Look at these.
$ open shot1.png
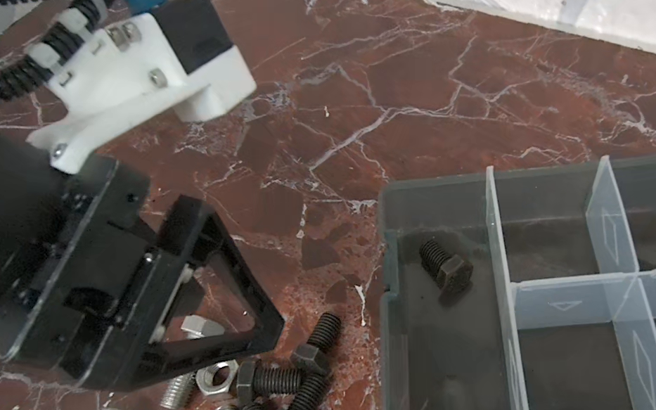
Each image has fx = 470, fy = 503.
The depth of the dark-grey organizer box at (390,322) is 9.6 inches.
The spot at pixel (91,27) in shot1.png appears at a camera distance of 7.6 inches.
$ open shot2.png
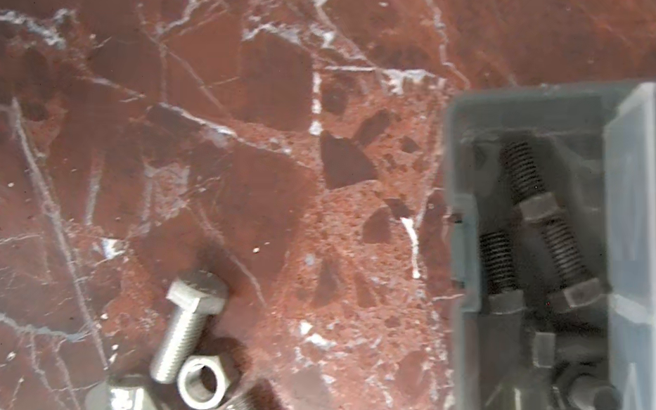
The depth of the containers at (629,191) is 6.1 inches.
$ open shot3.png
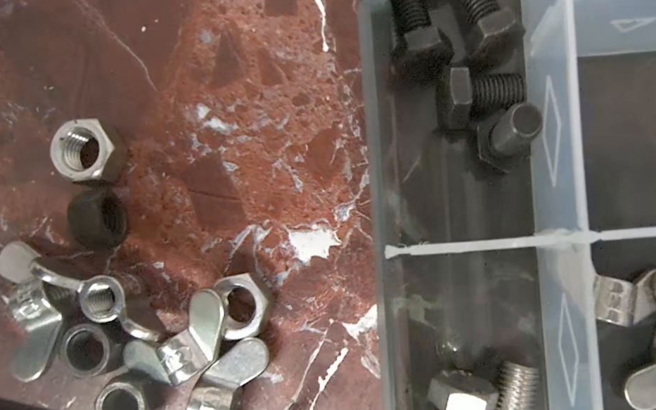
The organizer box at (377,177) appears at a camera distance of 6.1 inches.
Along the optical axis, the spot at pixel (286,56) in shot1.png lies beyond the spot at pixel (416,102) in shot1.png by 2.8 inches.
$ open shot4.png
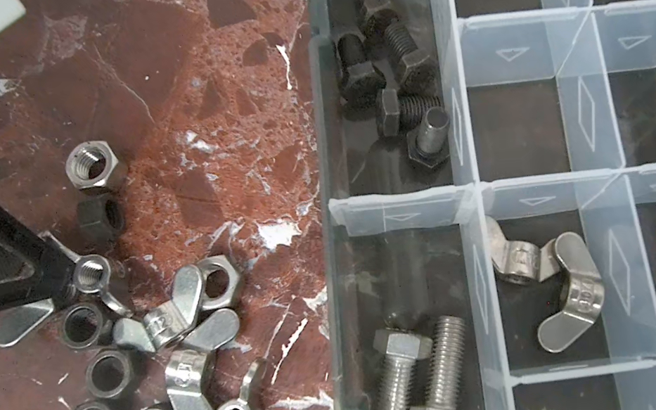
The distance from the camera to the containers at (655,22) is 8.2 inches.
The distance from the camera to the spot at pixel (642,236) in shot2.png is 5.7 inches.
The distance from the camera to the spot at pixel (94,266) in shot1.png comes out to 6.6 inches.
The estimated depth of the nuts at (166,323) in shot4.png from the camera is 9.2 inches.
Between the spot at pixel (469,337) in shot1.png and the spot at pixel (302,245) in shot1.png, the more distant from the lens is the spot at pixel (302,245) in shot1.png.
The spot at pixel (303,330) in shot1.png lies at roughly 12.0 inches from the camera.
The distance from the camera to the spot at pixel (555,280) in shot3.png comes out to 6.4 inches.
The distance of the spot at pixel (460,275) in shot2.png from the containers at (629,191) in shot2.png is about 2.7 inches.
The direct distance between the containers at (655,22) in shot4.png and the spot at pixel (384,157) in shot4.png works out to 5.8 inches.
